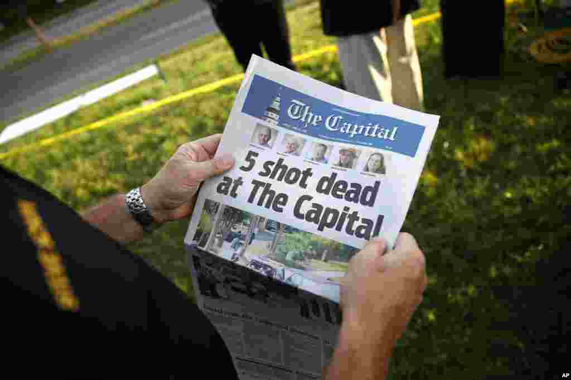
depth of the wristwatch @ [140, 210] (m): 1.096
measured depth of the newspaper @ [299, 213] (m): 1.009
depth at the point at [250, 167] (m): 1.041
Euclidean distance the wristwatch @ [140, 210] to the newspaper @ [299, 213] (m): 0.249
deeper object, the point at [524, 253] vs the point at [258, 136]: point at [524, 253]
sensor-to-point at [164, 202] distance (m): 1.074
